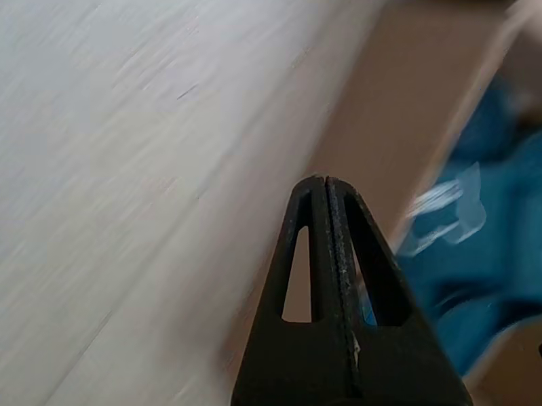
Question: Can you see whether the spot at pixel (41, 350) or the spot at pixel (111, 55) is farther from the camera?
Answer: The spot at pixel (41, 350).

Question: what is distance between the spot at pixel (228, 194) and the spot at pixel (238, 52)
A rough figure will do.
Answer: 10 cm.

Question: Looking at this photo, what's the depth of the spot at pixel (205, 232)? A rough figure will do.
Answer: 33 cm.

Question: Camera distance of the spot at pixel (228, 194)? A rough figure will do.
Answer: 32 cm.

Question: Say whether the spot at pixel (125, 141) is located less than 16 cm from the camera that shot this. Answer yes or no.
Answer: No.

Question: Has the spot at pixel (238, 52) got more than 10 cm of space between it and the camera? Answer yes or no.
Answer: Yes.

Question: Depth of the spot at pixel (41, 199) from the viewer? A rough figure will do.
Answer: 30 cm.

